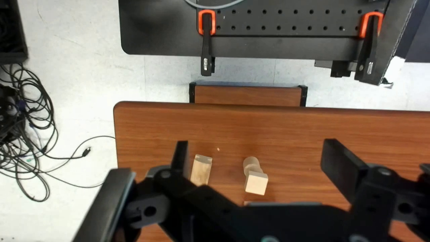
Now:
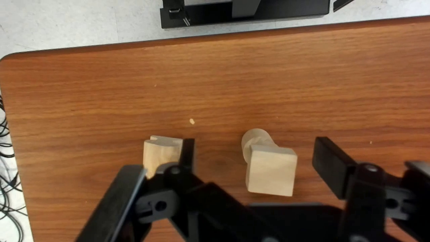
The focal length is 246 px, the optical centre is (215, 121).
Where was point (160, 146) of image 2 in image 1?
[202, 163]
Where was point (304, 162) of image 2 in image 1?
[275, 175]
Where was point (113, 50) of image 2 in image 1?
[180, 109]
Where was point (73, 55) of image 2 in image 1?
[158, 109]
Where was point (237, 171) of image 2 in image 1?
[239, 177]
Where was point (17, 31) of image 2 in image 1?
[54, 22]
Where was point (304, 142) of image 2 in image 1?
[276, 165]
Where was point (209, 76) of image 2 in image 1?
[230, 128]
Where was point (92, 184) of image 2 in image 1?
hidden
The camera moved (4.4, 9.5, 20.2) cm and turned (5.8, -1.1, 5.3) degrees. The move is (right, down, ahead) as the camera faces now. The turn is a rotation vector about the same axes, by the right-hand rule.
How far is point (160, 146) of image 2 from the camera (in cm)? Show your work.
Match in image 1: (202, 163)
Lens distortion: small
Without the rotation = (202, 163) rotated by (-5.8, 1.1, -5.3) degrees = (212, 190)
Parallax in x = 212 - 160 = 52 px
Pixels from centre = 212 - 215 = -3 px
Depth = (focal length · move right - pixels from centre · move ahead) / parallax = (246 · 4.4 - (-3) · 20.2) / 52 = (1082.4 - (-60.6)) / 52 = 1143 / 52 = 22.0 cm
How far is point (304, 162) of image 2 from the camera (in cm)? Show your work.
Match in image 1: (275, 175)
Lens distortion: small
Without the rotation = (275, 175) rotated by (-5.8, 1.1, -5.3) degrees = (288, 196)
Parallax in y = 196 - 162 = 34 px
Pixels from centre = 196 - 121 = 75 px
Depth = (focal length · move down - pixels from centre · move ahead) / parallax = (246 · 9.5 - 75 · 20.2) / 34 = (2337 - 1515) / 34 = 822 / 34 = 24.2 cm
